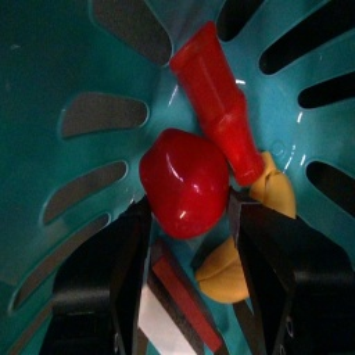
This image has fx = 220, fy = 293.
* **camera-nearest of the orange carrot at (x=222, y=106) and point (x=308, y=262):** Point (x=308, y=262).
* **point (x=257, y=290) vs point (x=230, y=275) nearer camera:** Point (x=257, y=290).
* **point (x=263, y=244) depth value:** 92 millimetres.
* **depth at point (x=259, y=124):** 150 millimetres.
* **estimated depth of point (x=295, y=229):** 89 millimetres.
